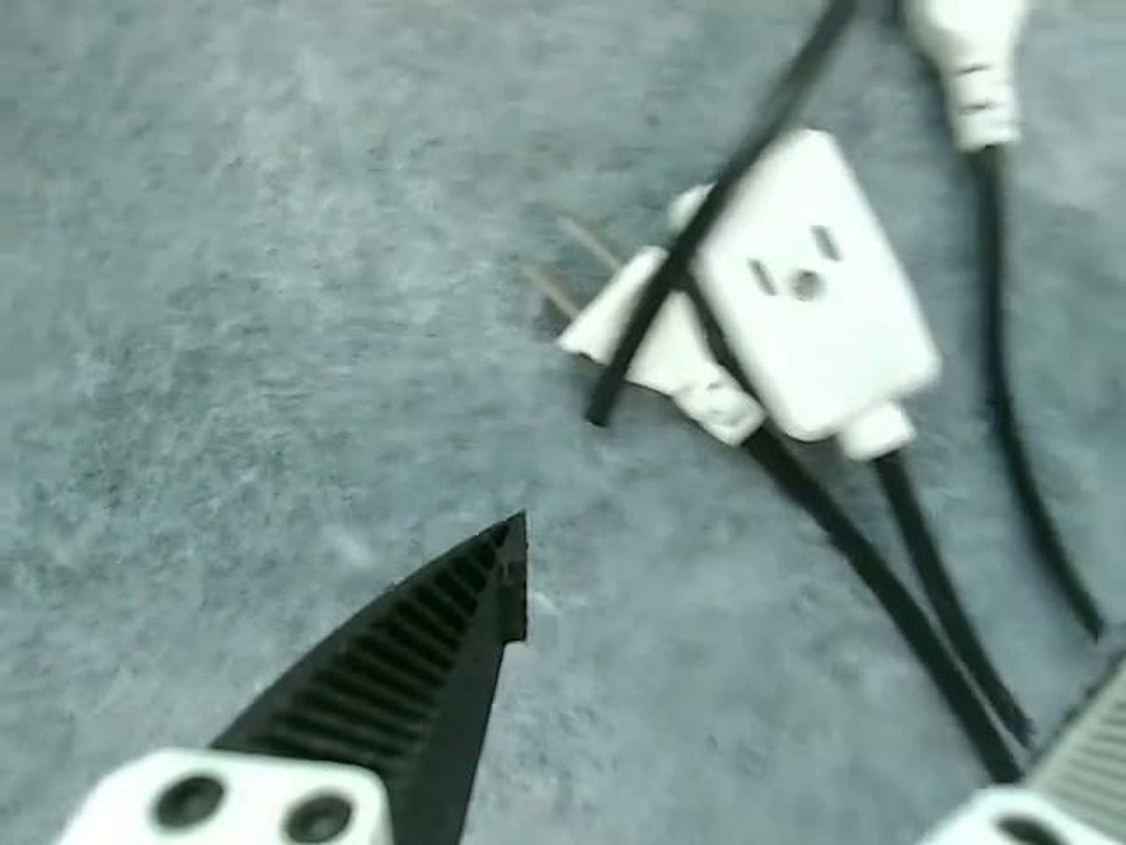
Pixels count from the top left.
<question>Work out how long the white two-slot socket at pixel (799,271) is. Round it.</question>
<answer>It's about 5 cm long.</answer>
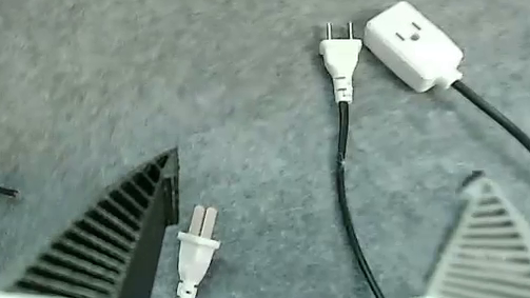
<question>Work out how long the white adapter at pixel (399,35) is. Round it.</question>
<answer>It's about 5 cm long.</answer>
